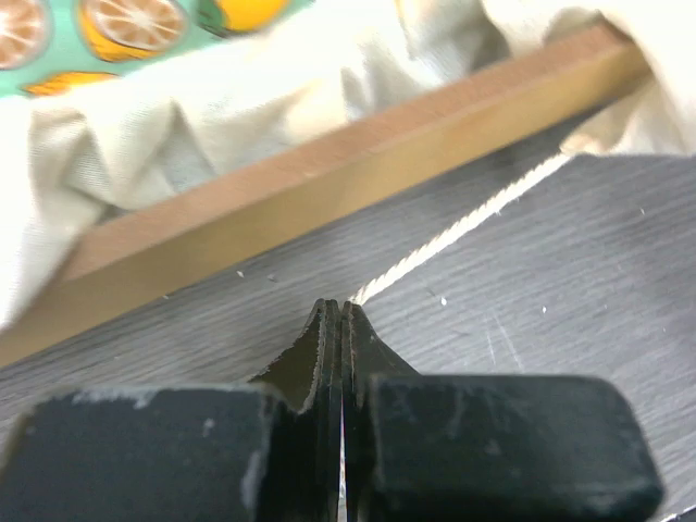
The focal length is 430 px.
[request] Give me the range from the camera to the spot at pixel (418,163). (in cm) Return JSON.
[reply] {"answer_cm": 13.3}
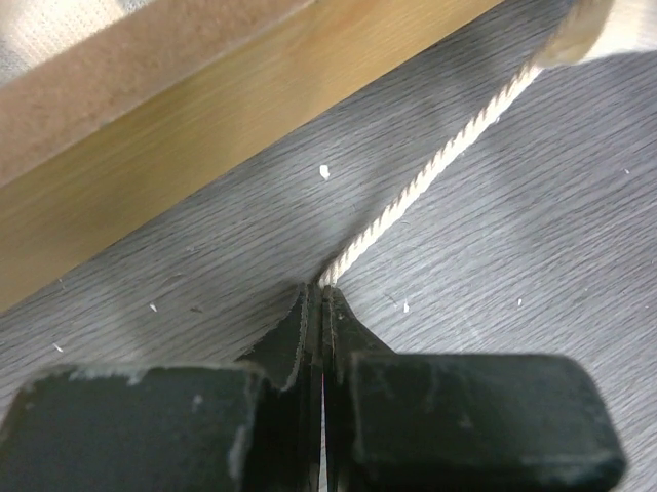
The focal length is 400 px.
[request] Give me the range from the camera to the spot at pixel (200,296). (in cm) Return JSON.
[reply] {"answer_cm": 14.7}
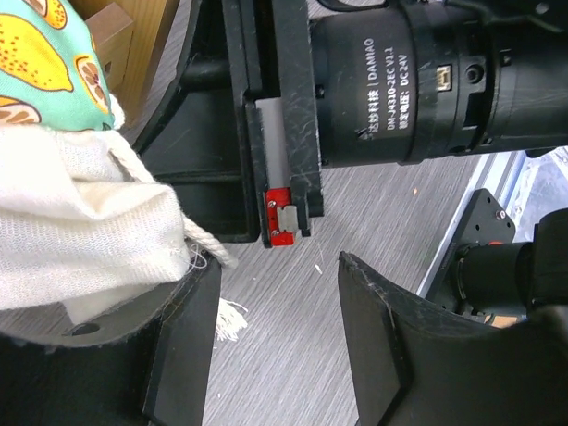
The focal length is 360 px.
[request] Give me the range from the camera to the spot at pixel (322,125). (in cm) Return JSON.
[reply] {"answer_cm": 11.8}
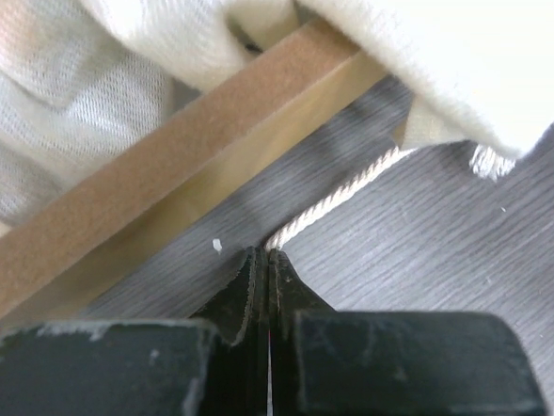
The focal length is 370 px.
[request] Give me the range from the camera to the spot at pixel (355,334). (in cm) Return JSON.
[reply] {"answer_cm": 3.3}
